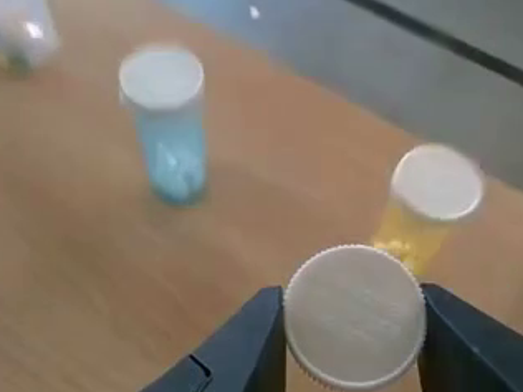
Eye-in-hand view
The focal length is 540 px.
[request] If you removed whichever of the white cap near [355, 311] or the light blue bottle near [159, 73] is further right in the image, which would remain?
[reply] The light blue bottle
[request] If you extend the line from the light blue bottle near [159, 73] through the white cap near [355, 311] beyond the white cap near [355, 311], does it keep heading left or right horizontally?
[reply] Right
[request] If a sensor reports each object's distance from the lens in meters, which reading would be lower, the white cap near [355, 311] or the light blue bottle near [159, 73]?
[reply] The white cap
